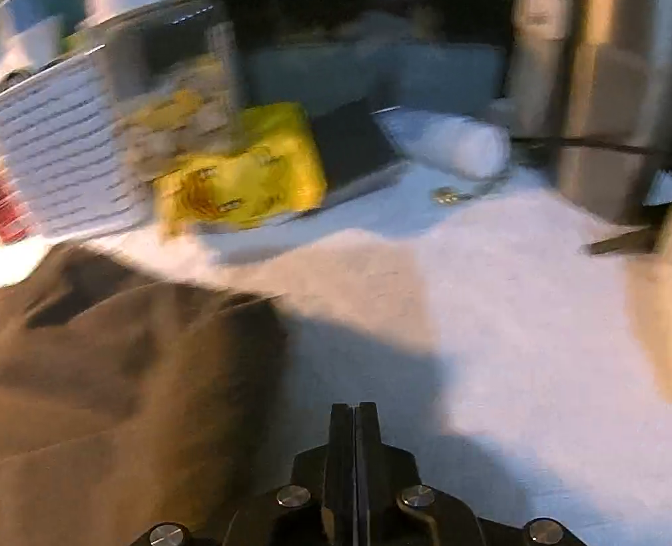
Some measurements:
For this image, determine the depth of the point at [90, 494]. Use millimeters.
109 millimeters.

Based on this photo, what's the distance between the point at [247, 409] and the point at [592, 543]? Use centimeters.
11.7 centimeters.

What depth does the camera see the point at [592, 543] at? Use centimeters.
8.9 centimeters.

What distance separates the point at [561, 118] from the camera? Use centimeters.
18.9 centimeters.

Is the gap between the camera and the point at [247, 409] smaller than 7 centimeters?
Nope.

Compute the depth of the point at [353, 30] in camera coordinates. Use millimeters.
368 millimeters.

